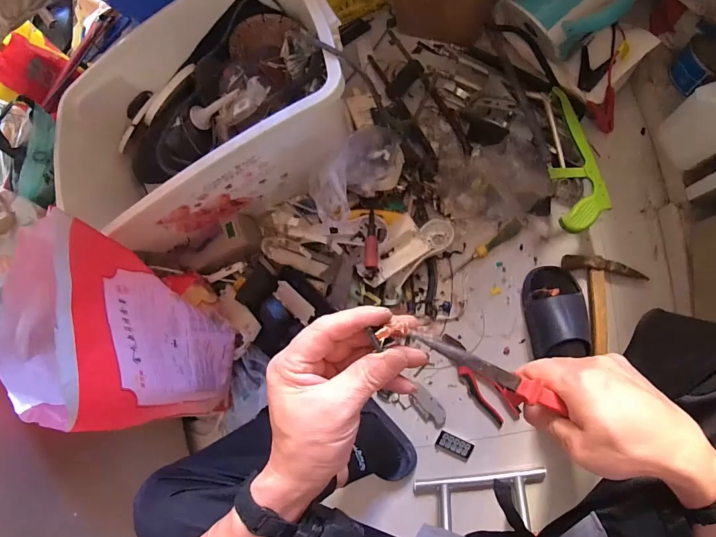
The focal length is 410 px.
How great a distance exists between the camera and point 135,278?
53.0cm

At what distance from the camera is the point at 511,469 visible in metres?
0.670

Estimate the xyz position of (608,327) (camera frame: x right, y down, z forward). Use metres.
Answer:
(0.457, 0.094, 0.642)

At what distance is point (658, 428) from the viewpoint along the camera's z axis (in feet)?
0.637

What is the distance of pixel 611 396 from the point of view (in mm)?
216

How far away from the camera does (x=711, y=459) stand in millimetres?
176

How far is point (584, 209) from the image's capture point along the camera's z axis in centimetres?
58.9

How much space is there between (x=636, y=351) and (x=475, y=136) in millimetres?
471

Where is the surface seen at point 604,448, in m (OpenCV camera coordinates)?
(0.154, 0.107, 0.202)

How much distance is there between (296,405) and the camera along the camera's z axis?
0.251 meters

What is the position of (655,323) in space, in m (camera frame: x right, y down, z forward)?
(0.380, 0.056, 0.419)

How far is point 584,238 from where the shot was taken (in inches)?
26.87

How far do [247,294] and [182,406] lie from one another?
25.1cm

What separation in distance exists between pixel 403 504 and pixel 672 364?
0.582 metres

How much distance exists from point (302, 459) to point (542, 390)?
0.548ft

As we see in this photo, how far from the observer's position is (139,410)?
17.27 inches

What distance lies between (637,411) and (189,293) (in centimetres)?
67.2

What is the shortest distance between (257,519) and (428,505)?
22.33 inches
